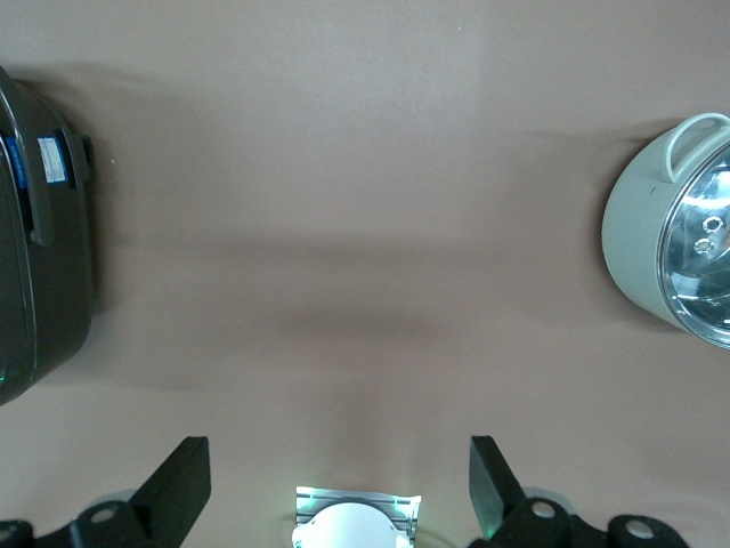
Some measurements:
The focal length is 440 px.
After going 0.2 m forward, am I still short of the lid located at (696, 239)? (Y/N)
Y
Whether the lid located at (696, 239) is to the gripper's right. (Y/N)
Y
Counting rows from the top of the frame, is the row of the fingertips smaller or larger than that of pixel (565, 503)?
smaller
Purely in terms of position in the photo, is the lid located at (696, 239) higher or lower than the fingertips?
higher
